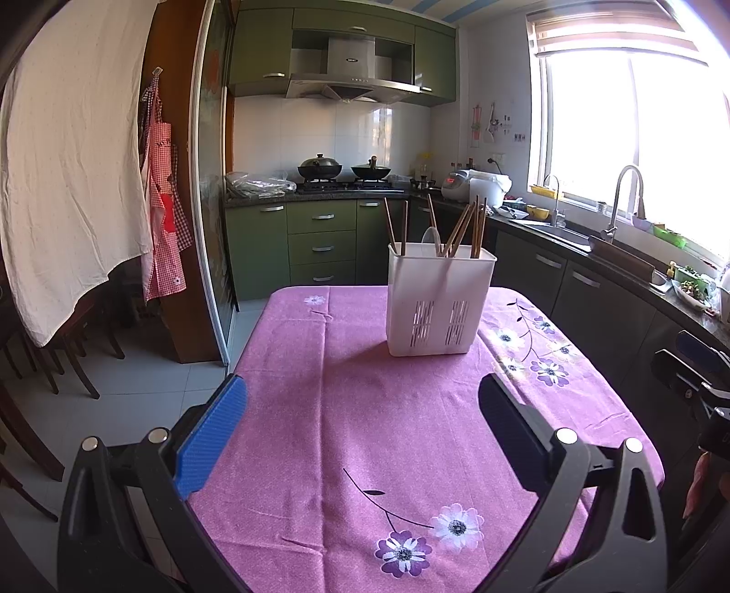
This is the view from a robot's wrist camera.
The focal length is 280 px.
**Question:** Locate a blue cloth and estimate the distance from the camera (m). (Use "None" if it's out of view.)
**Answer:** None

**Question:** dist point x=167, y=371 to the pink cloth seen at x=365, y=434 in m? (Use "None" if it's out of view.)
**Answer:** ~1.520 m

